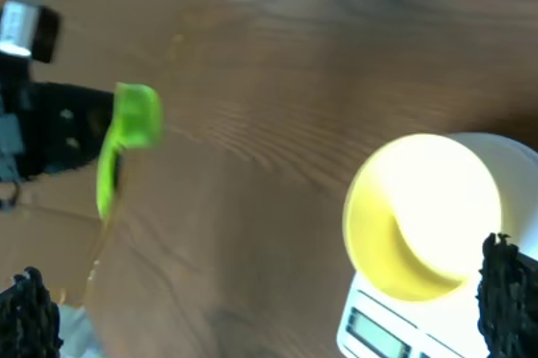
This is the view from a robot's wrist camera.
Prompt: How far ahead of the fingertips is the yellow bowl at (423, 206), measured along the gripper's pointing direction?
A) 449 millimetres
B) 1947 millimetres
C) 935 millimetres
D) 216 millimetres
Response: D)

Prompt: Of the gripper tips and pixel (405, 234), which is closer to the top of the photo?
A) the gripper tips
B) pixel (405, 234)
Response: B)

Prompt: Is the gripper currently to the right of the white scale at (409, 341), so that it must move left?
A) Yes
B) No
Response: B)

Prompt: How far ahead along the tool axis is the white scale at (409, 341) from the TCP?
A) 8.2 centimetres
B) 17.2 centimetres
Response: B)

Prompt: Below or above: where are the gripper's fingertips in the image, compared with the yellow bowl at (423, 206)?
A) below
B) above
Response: A)

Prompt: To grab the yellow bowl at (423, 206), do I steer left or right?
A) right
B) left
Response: A)

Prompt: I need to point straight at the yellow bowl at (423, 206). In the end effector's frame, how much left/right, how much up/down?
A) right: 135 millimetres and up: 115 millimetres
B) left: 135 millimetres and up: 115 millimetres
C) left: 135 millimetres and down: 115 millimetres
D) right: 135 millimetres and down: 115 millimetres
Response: D)

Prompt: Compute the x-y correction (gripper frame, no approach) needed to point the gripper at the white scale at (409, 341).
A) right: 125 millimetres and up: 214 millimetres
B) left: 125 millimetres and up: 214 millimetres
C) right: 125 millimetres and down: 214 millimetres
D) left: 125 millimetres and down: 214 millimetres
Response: C)

